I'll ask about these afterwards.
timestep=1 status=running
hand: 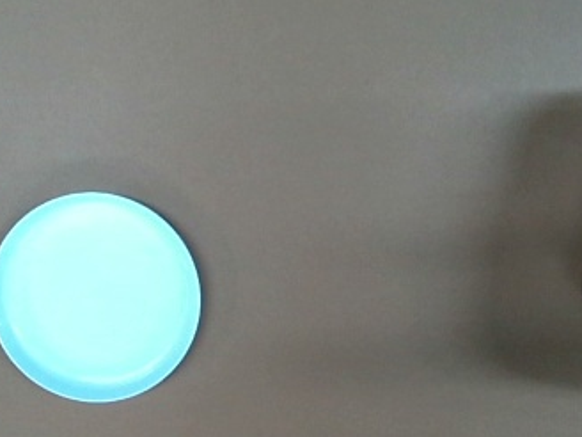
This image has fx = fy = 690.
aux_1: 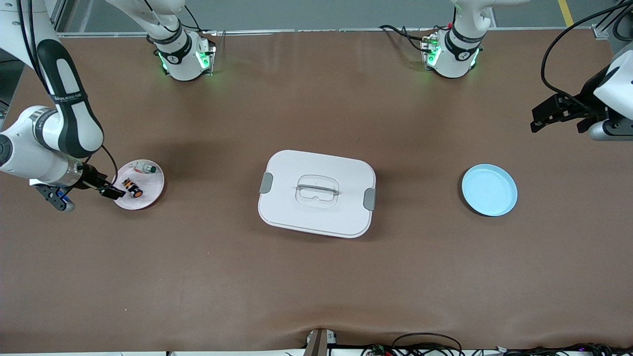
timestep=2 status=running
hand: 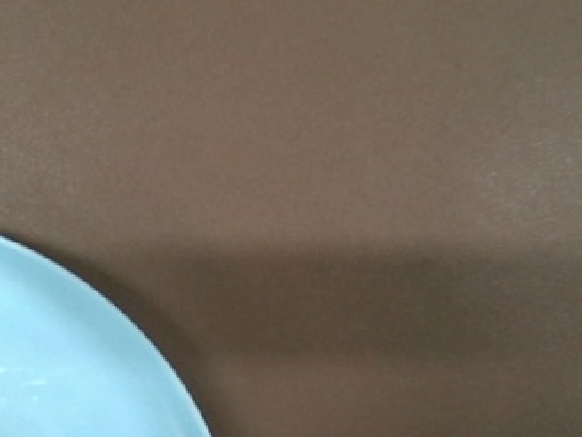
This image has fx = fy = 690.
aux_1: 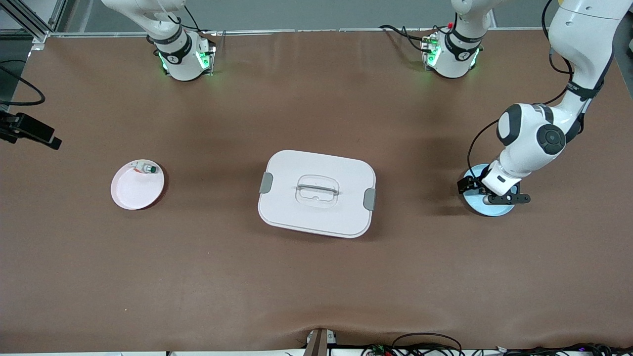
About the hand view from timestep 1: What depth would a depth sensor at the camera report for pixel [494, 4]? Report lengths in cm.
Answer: That's 62.0 cm.
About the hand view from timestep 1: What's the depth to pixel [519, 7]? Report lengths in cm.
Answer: The camera is 62.2 cm from pixel [519, 7].
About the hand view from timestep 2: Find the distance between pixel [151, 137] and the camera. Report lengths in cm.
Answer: The camera is 18.6 cm from pixel [151, 137].
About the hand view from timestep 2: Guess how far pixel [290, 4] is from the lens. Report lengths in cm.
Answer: Looks like 19.3 cm.
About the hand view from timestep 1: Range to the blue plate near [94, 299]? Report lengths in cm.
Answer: I'd say 59.5 cm.
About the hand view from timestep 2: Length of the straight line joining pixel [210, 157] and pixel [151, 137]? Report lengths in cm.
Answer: 1.7 cm or so.
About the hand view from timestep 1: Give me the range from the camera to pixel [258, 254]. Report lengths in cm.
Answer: Depth: 61.2 cm.
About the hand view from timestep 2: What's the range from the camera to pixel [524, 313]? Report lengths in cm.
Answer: 20.4 cm or so.
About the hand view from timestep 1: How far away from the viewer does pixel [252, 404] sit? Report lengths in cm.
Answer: Close to 62.0 cm.
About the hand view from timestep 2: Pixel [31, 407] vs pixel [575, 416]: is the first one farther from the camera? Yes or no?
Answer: No.
